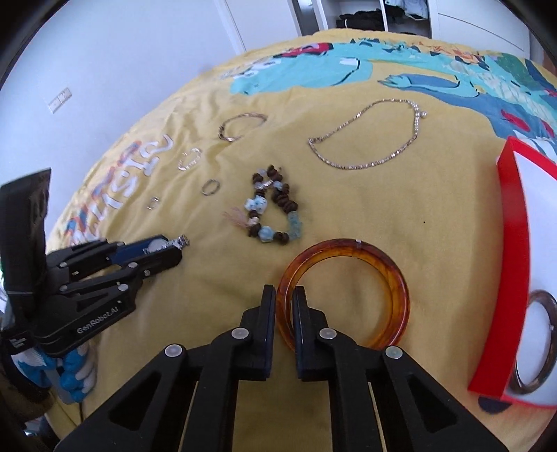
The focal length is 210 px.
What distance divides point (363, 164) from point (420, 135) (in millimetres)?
79

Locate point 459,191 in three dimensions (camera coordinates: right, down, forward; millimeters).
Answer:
(139, -36, 125)

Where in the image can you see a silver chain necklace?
[366, 138]

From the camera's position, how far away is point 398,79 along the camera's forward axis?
23.9 centimetres

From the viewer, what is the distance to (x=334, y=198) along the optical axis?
15.6 centimetres

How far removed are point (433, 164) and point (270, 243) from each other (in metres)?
0.154

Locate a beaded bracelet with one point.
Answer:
[274, 208]

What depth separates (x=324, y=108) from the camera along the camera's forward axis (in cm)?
22.9

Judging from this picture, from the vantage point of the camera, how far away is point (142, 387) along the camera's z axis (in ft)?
0.149

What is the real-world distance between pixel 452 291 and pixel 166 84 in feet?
6.504

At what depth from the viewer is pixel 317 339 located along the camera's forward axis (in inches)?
2.99

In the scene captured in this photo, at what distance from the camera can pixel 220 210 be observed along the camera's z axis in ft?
0.595

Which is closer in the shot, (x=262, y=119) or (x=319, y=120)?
(x=319, y=120)

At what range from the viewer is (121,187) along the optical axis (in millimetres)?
278

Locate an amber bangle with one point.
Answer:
(383, 278)

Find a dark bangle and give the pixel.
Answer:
(539, 344)

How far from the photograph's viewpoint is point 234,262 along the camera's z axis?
150mm

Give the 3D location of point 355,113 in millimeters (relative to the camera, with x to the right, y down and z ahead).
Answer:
(84, -144, 210)

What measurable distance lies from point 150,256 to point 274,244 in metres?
0.099

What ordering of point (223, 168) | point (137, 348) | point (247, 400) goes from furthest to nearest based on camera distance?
point (223, 168) > point (137, 348) > point (247, 400)

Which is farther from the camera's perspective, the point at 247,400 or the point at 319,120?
the point at 319,120
